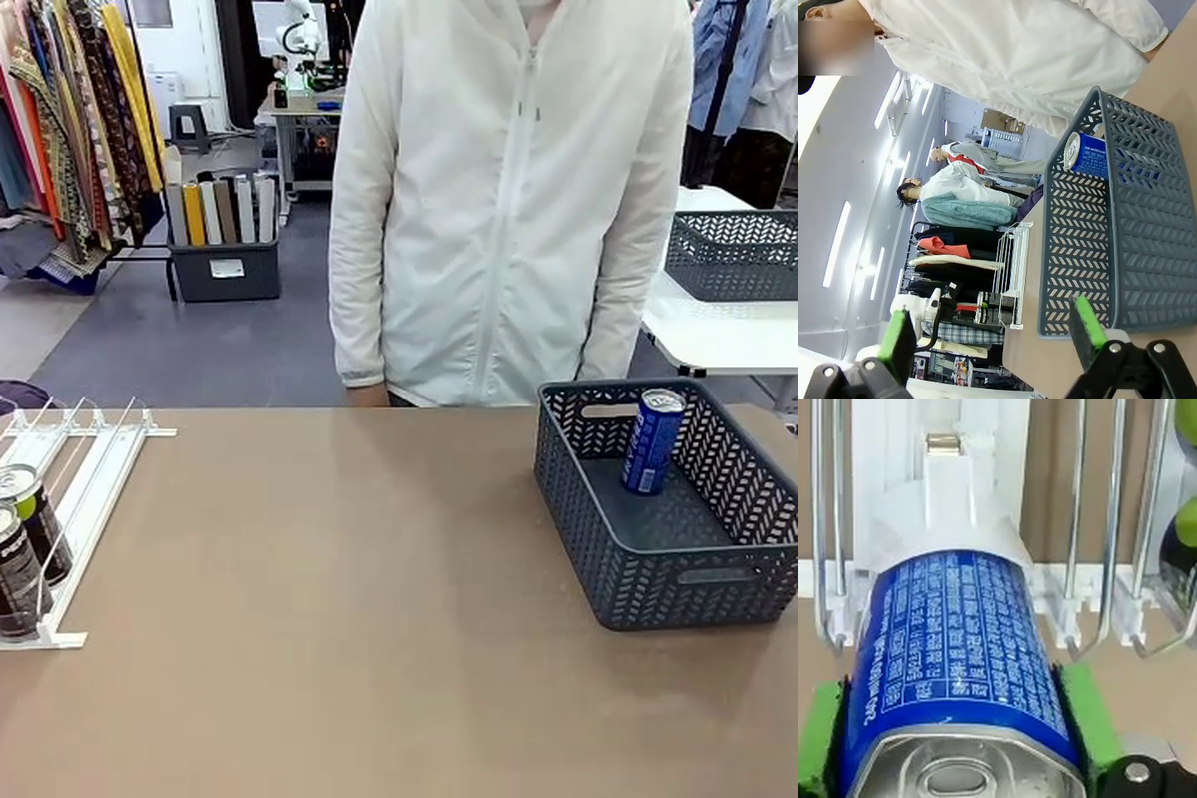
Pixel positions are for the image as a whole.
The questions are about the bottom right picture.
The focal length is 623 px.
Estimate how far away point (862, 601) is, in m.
0.25
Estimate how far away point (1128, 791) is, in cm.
9.8
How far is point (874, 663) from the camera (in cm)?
13.5
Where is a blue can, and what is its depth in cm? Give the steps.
Location: (952, 663)
Endpoints: (845, 717), (1068, 717)
Apparent span = 1068 - 845 = 223 px
True span ≈ 4.7 cm
Depth = focal length × true span / apparent span = 623 × 4.7 / 223 = 13.1 cm
